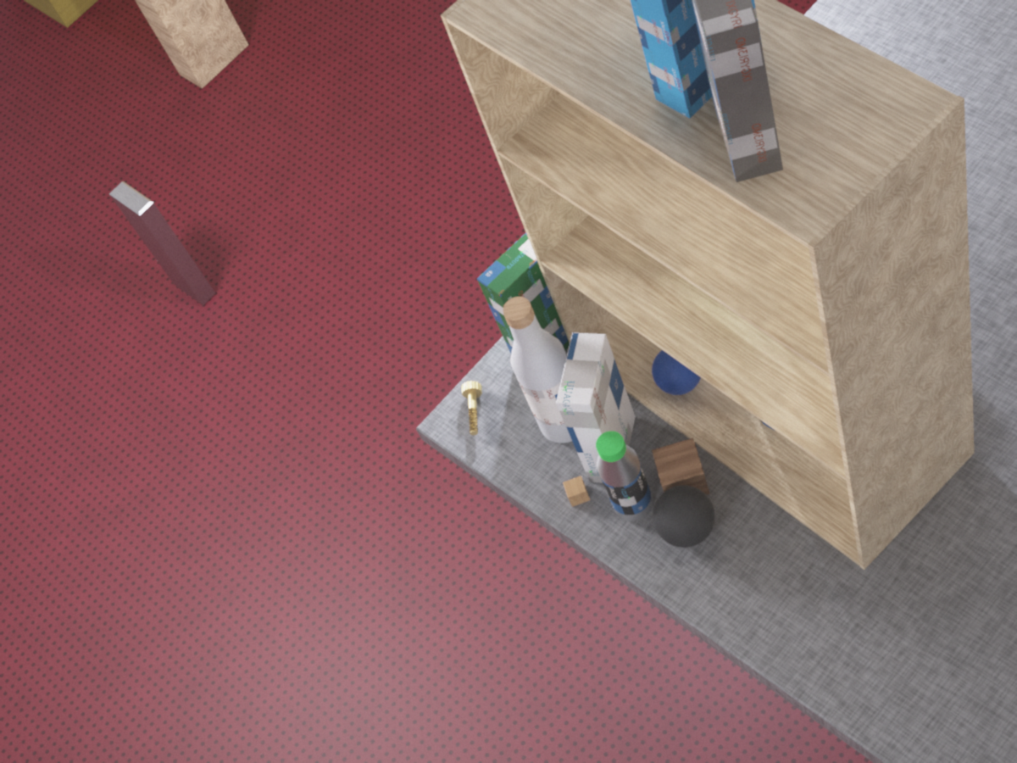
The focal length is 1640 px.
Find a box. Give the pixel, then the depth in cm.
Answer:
[739, 85], 121.0 cm

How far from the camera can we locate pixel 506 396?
1940mm

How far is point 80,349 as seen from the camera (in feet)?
10.750

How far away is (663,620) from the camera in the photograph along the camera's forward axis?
2.654 m

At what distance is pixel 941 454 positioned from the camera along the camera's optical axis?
1.685 metres

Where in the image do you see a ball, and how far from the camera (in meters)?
(684,516), 1.726 meters

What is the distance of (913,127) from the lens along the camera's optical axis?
1.287 meters

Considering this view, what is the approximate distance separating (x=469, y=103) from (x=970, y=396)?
6.222 feet

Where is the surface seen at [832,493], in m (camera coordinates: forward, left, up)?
(1.761, -0.348, -0.121)

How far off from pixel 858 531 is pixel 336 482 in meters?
1.469

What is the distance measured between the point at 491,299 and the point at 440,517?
1080 millimetres

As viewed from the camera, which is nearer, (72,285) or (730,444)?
(730,444)

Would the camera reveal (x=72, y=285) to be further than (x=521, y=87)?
Yes

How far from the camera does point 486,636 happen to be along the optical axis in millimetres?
2717

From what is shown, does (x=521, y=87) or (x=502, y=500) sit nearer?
(x=521, y=87)

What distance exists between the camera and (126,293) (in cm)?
332.6

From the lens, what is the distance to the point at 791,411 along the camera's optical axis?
1.611 m

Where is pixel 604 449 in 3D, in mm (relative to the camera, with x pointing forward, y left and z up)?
(1709, -100, -71)

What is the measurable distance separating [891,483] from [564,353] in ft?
1.242
